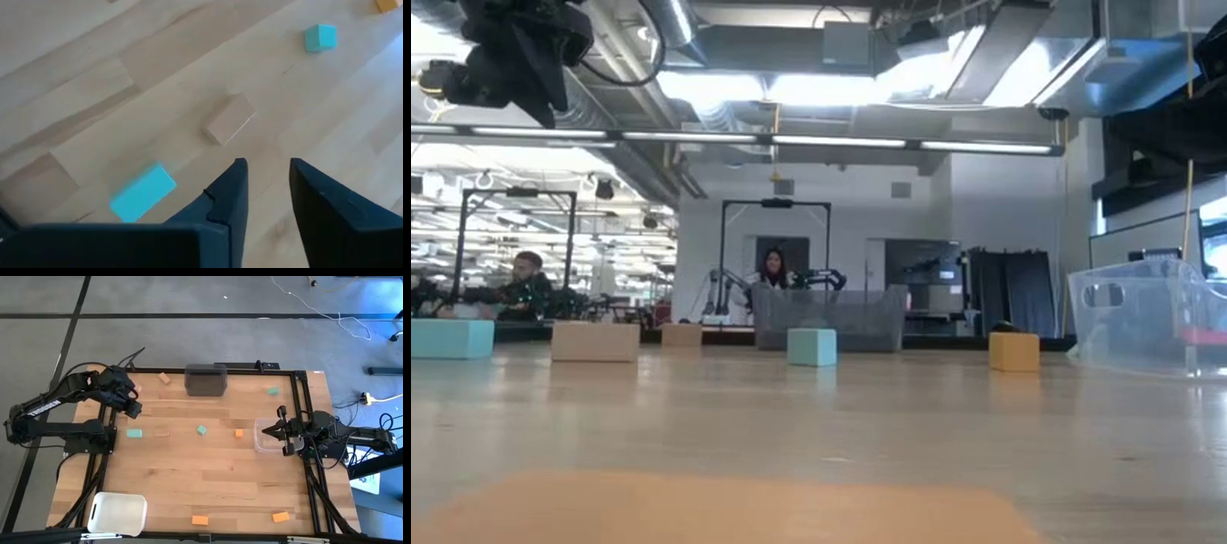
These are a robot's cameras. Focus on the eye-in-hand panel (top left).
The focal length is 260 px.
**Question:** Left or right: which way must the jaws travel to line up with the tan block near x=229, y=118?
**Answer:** left

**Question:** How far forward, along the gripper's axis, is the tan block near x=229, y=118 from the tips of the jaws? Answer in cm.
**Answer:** about 21.1 centimetres

